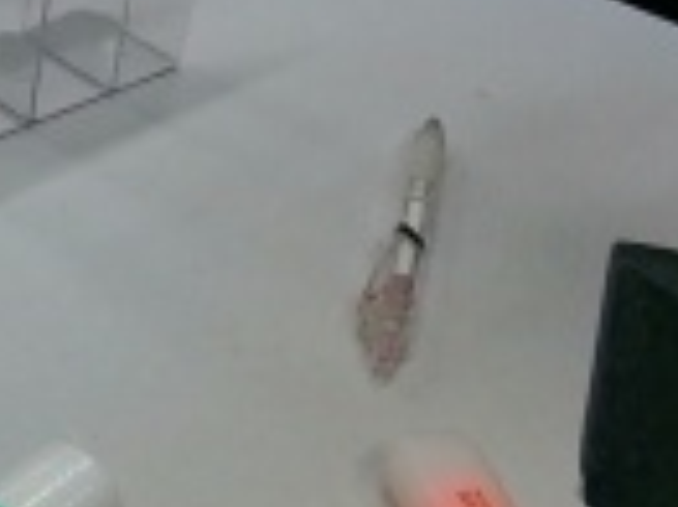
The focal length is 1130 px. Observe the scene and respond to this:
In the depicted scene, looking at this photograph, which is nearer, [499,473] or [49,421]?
[49,421]

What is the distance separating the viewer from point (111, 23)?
39.0cm

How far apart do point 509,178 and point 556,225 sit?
0.091ft

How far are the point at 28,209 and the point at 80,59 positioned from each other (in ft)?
0.240

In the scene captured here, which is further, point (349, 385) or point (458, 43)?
point (458, 43)

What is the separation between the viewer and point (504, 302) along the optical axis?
1.224 ft

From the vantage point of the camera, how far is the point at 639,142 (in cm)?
49.0

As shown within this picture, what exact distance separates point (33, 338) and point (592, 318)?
17.9 centimetres

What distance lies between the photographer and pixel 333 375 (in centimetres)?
32.1

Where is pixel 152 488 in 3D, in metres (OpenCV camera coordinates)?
(-0.045, 0.057, 0.270)

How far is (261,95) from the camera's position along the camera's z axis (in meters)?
0.443

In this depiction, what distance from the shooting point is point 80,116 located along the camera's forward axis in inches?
15.68

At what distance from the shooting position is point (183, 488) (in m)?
0.273

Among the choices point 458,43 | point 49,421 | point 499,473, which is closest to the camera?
point 49,421

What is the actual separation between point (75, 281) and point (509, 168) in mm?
189

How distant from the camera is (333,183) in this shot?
15.91 inches

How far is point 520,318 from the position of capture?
368 mm

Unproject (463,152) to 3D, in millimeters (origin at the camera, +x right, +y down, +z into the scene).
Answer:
(44, -38, 447)

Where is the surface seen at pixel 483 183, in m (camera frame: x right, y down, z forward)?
(0.050, -0.026, 0.430)

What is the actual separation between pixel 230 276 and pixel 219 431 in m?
0.066

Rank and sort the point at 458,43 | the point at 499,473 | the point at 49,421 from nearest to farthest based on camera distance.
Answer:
the point at 49,421 → the point at 499,473 → the point at 458,43

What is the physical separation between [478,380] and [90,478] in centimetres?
13.7

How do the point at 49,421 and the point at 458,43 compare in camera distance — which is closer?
the point at 49,421
